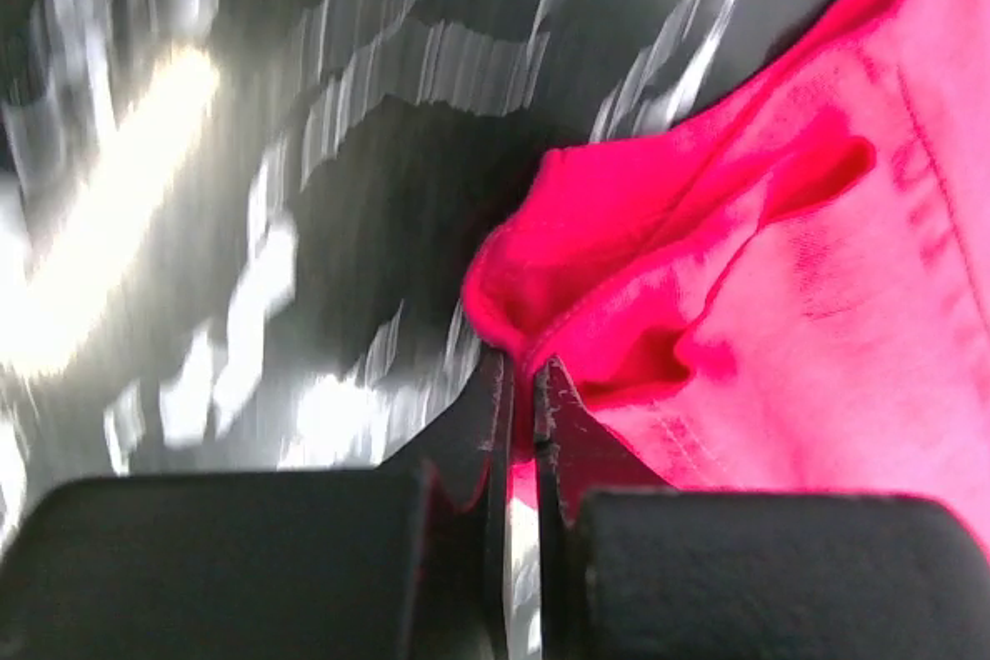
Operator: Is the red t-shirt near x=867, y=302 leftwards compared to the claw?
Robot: nope
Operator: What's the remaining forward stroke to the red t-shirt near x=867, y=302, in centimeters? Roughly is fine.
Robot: 3
